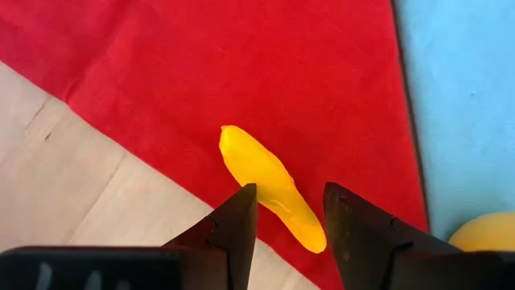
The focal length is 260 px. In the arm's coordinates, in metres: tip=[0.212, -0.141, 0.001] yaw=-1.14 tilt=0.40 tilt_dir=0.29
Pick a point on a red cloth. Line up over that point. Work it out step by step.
Red cloth: pixel (241, 72)
Where the gripper would land: (284, 193)
Error right in the image ≈ -0.018 m
Error up in the image ≈ 0.054 m
Image right, in the arm's axes = (cos(yaw), sin(yaw)) = (cos(-1.14), sin(-1.14)) = (0.418, -0.909)
Image up, in the arm's axes = (-sin(yaw), cos(yaw)) = (0.909, 0.418)
Move = error right × image right + error up × image up = -0.018 × (0.418, -0.909) + 0.054 × (0.909, 0.418) = (0.042, 0.039) m
Target = tip + move = (0.212, -0.141) + (0.042, 0.039) = (0.254, -0.102) m
Length of the move = √(0.042² + 0.039²) = 0.057 m
Already lined up (within 0.02 m)? 0.057 ≥ 0.02, so no
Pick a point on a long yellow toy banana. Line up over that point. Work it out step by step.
Long yellow toy banana: pixel (269, 184)
Where the gripper would land: (284, 193)
Error right in the image ≈ -0.006 m
Error up in the image ≈ 0.004 m
Image right, in the arm's axes = (cos(yaw), sin(yaw)) = (cos(-1.14), sin(-1.14)) = (0.418, -0.909)
Image up, in the arm's axes = (-sin(yaw), cos(yaw)) = (0.909, 0.418)
Move = error right × image right + error up × image up = -0.006 × (0.418, -0.909) + 0.004 × (0.909, 0.418) = (0.001, 0.007) m
Target = tip + move = (0.212, -0.141) + (0.001, 0.007) = (0.213, -0.134) m
Length of the move = √(0.001² + 0.007²) = 0.007 m
Already lined up (within 0.02 m)? 0.007 < 0.02, so yes
